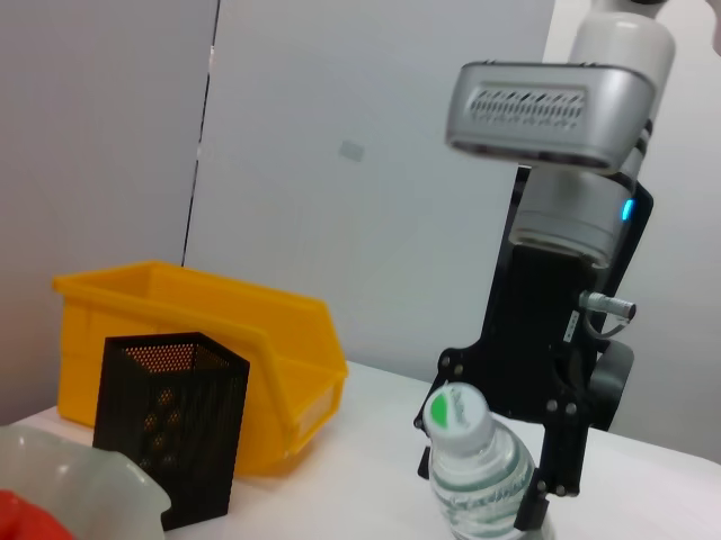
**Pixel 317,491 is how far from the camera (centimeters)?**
52.7 centimeters

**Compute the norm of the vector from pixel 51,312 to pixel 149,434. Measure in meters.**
0.295 meters

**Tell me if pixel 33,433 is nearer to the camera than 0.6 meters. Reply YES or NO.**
YES

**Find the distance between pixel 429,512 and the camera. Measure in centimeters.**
52.6 centimeters

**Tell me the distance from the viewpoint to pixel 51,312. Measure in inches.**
25.8 inches

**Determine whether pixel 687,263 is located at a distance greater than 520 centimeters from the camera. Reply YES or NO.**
NO

